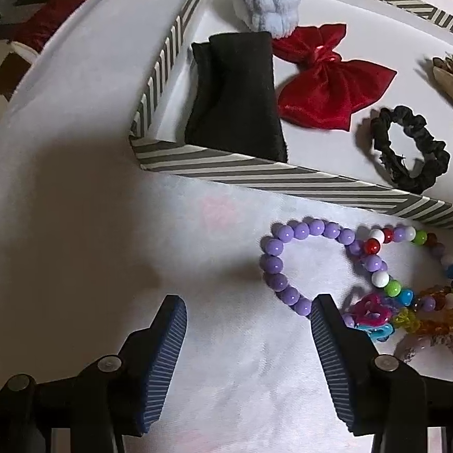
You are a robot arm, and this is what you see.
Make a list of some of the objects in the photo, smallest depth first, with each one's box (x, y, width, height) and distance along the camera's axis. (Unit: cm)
colorful plastic bracelet: [342, 292, 66, 50]; 14.8 cm
black folded cloth: [185, 32, 103, 130]; 15.5 cm
red velvet bow: [273, 24, 123, 107]; 19.0 cm
black scrunchie: [371, 105, 79, 89]; 19.4 cm

